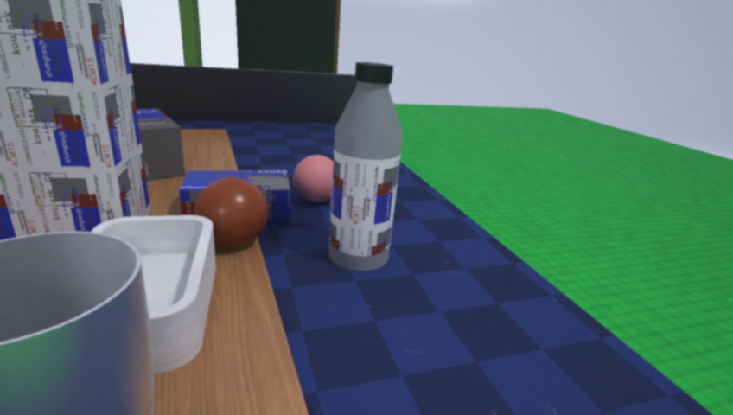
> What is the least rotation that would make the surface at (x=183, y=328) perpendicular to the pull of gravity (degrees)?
~90 deg
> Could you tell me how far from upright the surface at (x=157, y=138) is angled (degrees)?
~0 deg
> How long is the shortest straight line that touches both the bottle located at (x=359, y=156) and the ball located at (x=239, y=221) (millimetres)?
~58 millimeters
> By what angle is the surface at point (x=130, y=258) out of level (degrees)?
~90 deg
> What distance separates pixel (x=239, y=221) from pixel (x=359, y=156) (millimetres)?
~117 millimeters
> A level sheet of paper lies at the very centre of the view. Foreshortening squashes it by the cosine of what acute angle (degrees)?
~67 deg
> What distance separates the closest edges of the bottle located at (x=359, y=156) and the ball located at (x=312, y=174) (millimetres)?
~78 millimeters
